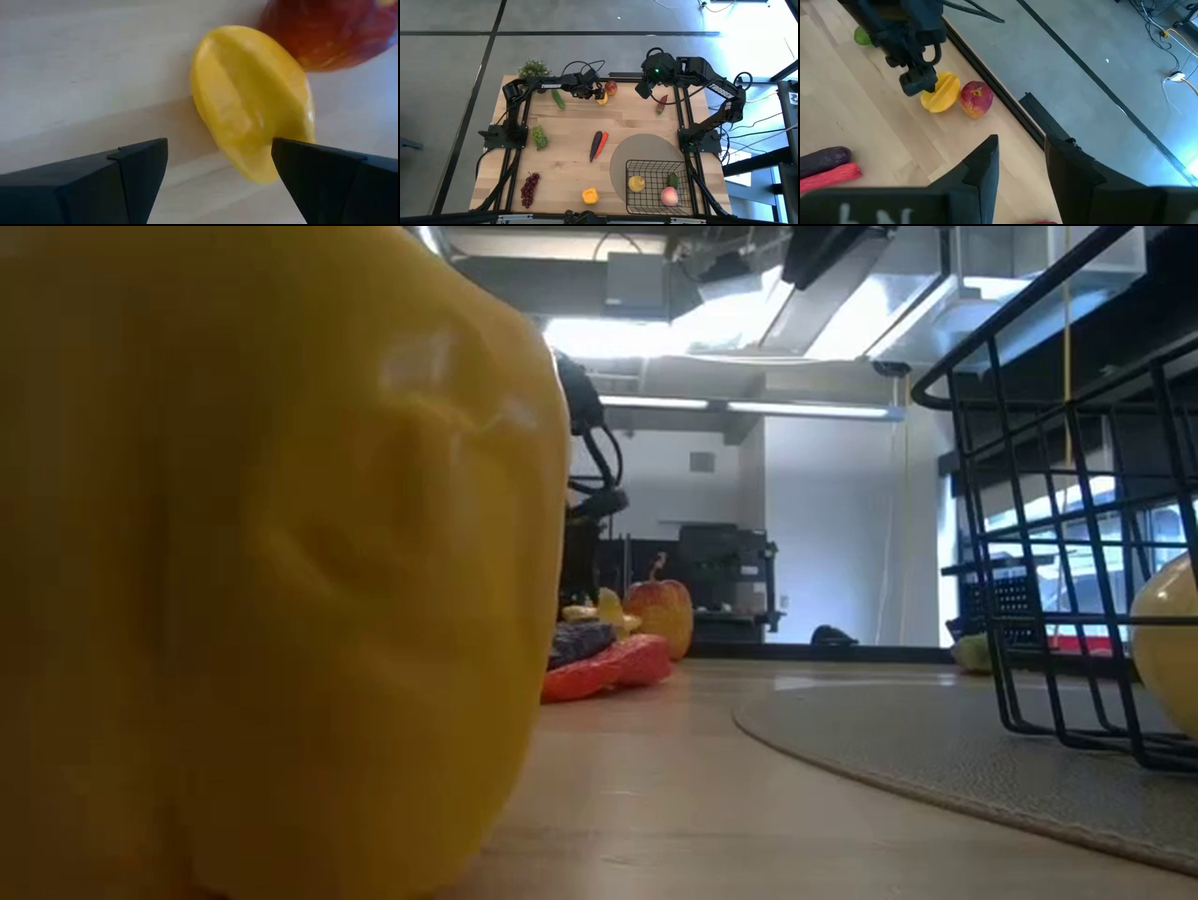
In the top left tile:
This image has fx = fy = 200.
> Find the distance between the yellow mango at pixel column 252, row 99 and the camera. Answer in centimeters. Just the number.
11
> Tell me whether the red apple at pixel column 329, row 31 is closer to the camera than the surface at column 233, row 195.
yep
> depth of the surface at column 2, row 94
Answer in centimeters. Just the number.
11
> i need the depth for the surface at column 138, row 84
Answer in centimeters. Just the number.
14
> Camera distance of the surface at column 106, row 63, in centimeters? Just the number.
13
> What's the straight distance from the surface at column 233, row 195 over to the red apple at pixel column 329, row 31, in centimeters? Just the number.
13
